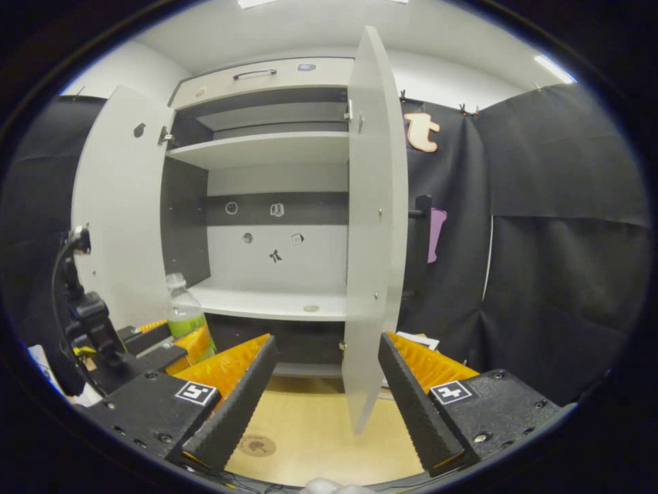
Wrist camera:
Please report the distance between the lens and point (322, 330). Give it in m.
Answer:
It's about 0.667m away.
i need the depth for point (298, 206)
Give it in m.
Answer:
I'd say 0.624m.
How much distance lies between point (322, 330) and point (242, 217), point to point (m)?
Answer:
Looks like 0.480m.
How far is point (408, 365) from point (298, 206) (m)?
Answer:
About 0.580m apart.
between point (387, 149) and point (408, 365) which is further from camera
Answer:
That would be point (387, 149).
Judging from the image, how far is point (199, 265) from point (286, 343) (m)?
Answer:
Estimated: 0.386m.
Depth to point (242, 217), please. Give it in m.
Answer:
0.626m or so.
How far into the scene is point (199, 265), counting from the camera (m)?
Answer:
0.587m or so.
